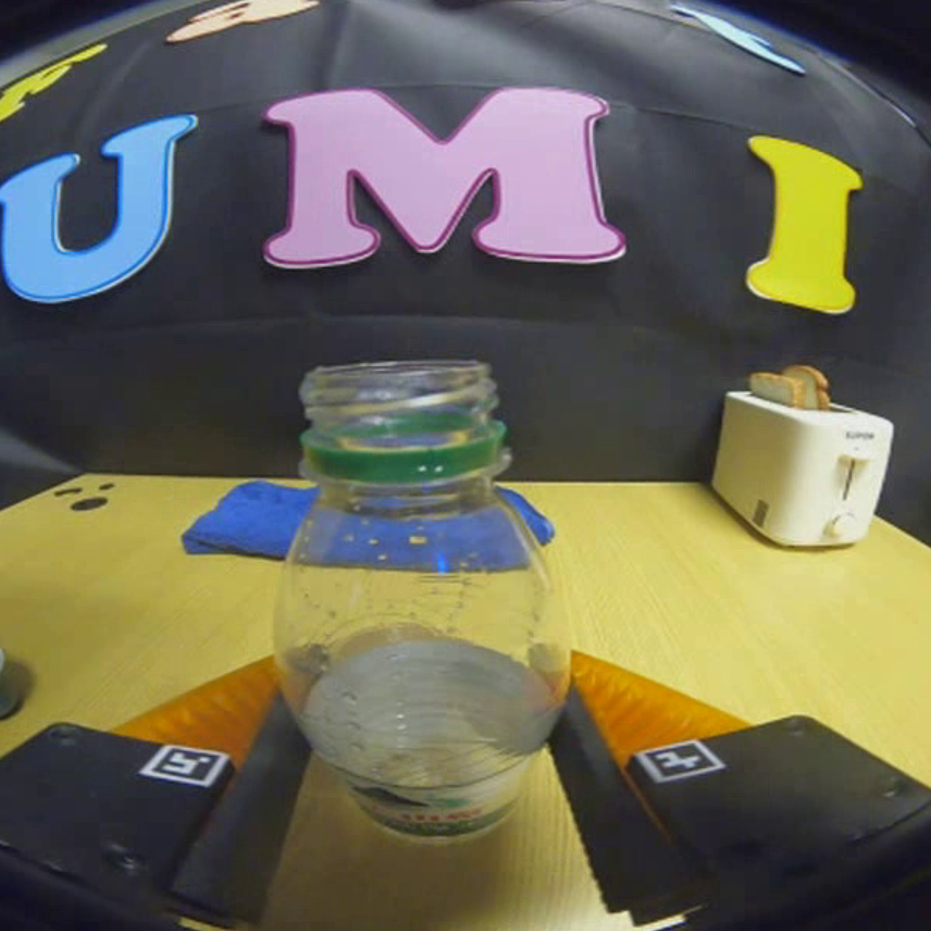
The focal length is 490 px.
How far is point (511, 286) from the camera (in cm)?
47.8
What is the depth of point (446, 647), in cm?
8.6
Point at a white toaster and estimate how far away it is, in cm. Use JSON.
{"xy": [798, 472], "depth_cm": 35.3}
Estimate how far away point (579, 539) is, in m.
0.443
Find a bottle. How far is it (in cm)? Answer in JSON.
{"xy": [418, 615], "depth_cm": 8.6}
